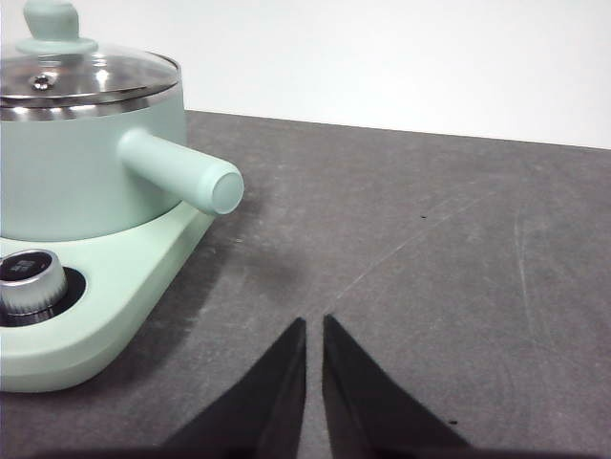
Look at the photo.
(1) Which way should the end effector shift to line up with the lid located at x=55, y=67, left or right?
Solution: Left, no doubt.
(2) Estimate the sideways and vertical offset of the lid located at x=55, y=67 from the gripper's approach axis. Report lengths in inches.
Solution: It's 6.2 inches to the left and 2.7 inches up.
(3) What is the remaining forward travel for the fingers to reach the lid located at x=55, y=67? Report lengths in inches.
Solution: Approximately 6.9 inches.
